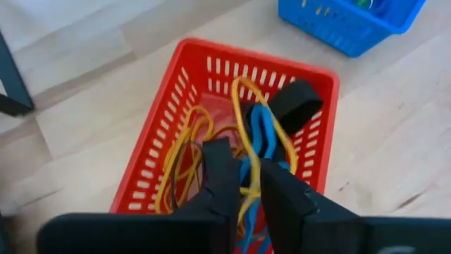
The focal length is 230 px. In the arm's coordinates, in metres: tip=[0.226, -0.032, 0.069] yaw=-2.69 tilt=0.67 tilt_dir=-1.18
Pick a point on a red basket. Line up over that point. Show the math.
Red basket: pixel (207, 63)
Where the gripper would land: (235, 183)
Gap right in the image ≈ -0.023 m
Gap up in the image ≈ 0.087 m
Image right, in the arm's axes = (cos(yaw), sin(yaw)) = (cos(-2.69), sin(-2.69)) = (-0.900, -0.436)
Image up, in the arm's axes = (-sin(yaw), cos(yaw)) = (0.436, -0.900)
Move = gap right × image right + gap up × image up = -0.023 × (-0.900, -0.436) + 0.087 × (0.436, -0.900) = (0.059, -0.068) m
New position = tip + move = (0.226, -0.032) + (0.059, -0.068) = (0.285, -0.100) m
Length of the move = √(0.059² + (-0.068)²) = 0.090 m
Lined up before moving (within 0.02 m)? 0.090 ≥ 0.02, so no
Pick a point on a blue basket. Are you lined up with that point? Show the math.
Blue basket: pixel (351, 27)
Where the gripper would land: (235, 183)
Gap right in the image ≈ 0.094 m
Gap up in the image ≈ 0.120 m
Image right, in the arm's axes = (cos(yaw), sin(yaw)) = (cos(-2.69), sin(-2.69)) = (-0.900, -0.436)
Image up, in the arm's axes = (-sin(yaw), cos(yaw)) = (0.436, -0.900)
Move = gap right × image right + gap up × image up = 0.094 × (-0.900, -0.436) + 0.120 × (0.436, -0.900) = (-0.032, -0.149) m
New position = tip + move = (0.226, -0.032) + (-0.032, -0.149) = (0.194, -0.181) m
Length of the move = √((-0.032)² + (-0.149)²) = 0.152 m
Lined up (within 0.02 m)? 0.152 ≥ 0.02, so no
